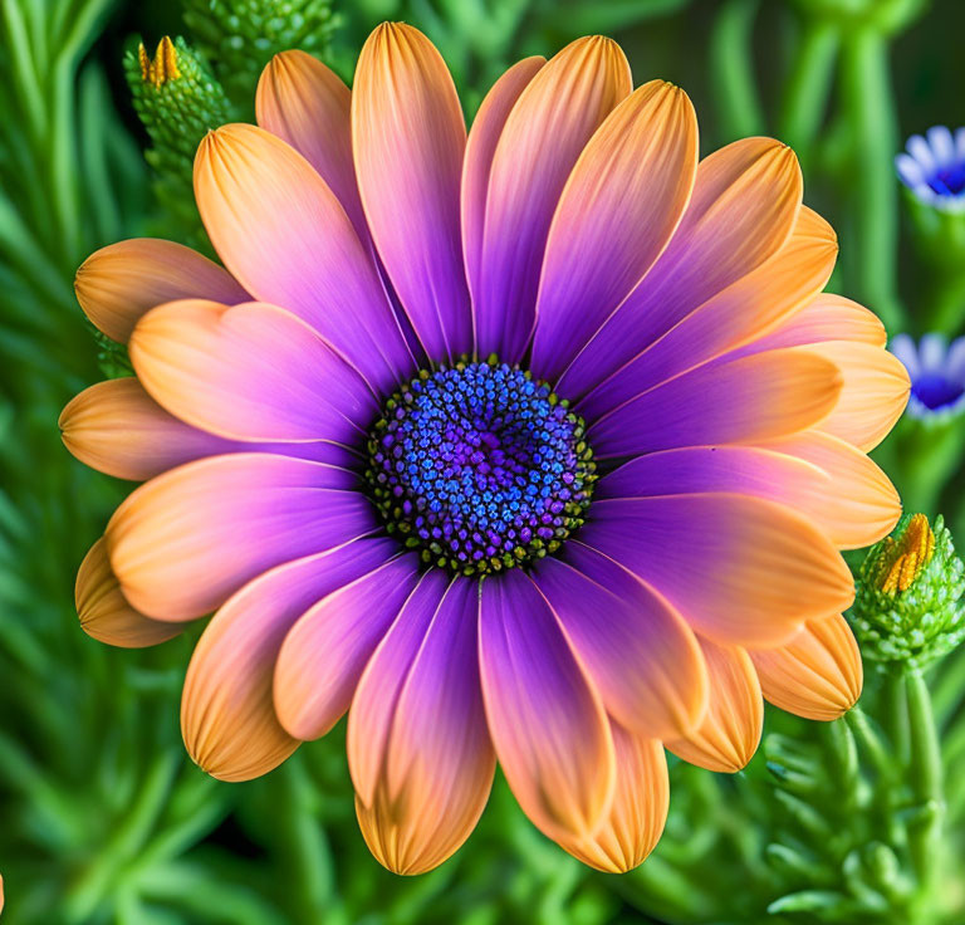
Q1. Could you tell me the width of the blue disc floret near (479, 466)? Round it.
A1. About 2 centimeters

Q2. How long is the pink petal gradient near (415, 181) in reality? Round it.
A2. About 3 centimeters

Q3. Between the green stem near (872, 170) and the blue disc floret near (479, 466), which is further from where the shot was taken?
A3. The green stem

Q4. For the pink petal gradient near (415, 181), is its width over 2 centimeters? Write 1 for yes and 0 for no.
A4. 0

